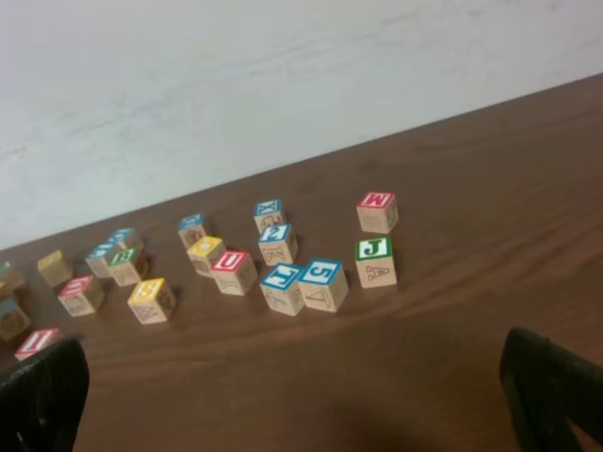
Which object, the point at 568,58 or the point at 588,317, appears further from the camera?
the point at 568,58

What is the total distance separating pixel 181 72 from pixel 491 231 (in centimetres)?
43.1

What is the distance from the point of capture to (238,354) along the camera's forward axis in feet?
1.080

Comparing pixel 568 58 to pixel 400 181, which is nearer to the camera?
pixel 400 181

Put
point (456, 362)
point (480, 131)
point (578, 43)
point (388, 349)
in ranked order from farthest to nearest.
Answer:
point (578, 43) > point (480, 131) > point (388, 349) > point (456, 362)

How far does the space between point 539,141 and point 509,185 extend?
106mm

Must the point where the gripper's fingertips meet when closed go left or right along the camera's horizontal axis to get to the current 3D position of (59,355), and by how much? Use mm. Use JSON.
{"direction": "left", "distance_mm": 47}

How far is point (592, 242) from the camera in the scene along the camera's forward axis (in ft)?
1.088

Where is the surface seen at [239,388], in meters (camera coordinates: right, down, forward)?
(-0.047, 0.121, 0.302)

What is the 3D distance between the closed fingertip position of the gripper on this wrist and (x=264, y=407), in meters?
0.210

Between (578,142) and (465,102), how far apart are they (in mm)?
183

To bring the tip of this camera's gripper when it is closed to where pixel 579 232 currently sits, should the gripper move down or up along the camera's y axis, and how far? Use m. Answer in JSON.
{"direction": "up", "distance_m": 0.029}

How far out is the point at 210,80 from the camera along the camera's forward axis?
21.77 inches

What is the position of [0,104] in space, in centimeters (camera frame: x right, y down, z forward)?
(-41.5, -16.7, 54.1)

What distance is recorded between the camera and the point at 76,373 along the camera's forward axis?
87mm

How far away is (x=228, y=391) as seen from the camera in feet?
0.992

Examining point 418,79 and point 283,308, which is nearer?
point 283,308

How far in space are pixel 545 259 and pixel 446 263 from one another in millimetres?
74

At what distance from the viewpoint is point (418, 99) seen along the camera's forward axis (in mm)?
598

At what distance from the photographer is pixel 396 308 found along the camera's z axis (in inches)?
12.87

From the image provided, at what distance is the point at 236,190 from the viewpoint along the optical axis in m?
0.594

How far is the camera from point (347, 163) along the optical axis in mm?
570

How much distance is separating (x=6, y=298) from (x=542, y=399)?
52.1cm

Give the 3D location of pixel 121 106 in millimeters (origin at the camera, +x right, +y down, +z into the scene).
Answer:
(-252, -168, 557)

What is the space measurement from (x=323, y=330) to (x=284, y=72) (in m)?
0.378

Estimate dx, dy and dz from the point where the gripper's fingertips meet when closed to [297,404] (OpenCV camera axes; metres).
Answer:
(0.001, 0.087, 0.183)

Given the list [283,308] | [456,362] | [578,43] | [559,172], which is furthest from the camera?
[578,43]
